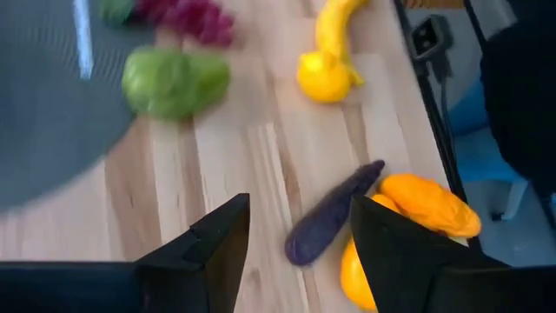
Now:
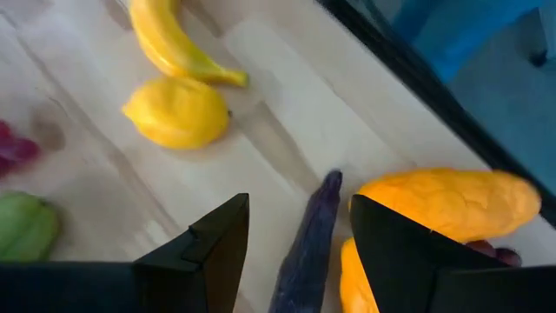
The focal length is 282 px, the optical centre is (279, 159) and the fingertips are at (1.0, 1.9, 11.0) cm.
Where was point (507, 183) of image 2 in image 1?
[470, 210]
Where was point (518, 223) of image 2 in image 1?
[465, 233]
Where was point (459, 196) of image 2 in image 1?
[446, 202]
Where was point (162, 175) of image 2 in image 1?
[289, 103]
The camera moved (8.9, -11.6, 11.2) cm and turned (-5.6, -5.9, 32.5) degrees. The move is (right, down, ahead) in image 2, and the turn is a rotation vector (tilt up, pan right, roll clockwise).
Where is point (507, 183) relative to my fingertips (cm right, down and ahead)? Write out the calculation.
Match in image 1: (470, 210)
Lens distortion: small
Without the rotation = (470, 210) rotated by (5.6, 5.9, -32.5) degrees = (505, 58)
Shift in y = 58 − 183 = -125 px
Pixels from centre = 58 − 159 = -101 px
Depth = (focal length × move down − pixels from centre × move ahead) ÷ shift = (282 × (-11.6) − (-101) × 11.2) ÷ (-125) = (-3271.2 − (-1131.2)) ÷ (-125) = -2140 ÷ (-125) = 17.1 cm
Right of the camera ≈ 14.0 cm
Down from the camera ≈ 1.5 cm
Offset = (right, down, depth) − fingertips = (14.0, 1.5, 17.1) − (1.0, 1.9, 11.0) = (13.0, -0.4, 6.1) cm
Between the fingers? no
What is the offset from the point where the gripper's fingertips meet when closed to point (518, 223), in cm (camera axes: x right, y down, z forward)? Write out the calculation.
Match in image 1: (465, 233)
Lens distortion: small
Without the rotation = (465, 233) rotated by (5.6, 5.9, -32.5) degrees = (512, 83)
Shift in y = 83 − 223 = -140 px
Pixels from centre = 83 − 159 = -76 px
Depth = (focal length × move down − pixels from centre × move ahead) ÷ shift = (282 × (-11.6) − (-76) × 11.2) ÷ (-140) = (-3271.2 − (-851.2)) ÷ (-140) = -2420 ÷ (-140) = 17.3 cm
Right of the camera ≈ 14.8 cm
Down from the camera ≈ 4.0 cm
Offset = (right, down, depth) − fingertips = (14.8, 4.0, 17.3) − (1.0, 1.9, 11.0) = (13.8, 2.1, 6.3) cm
Between the fingers? no
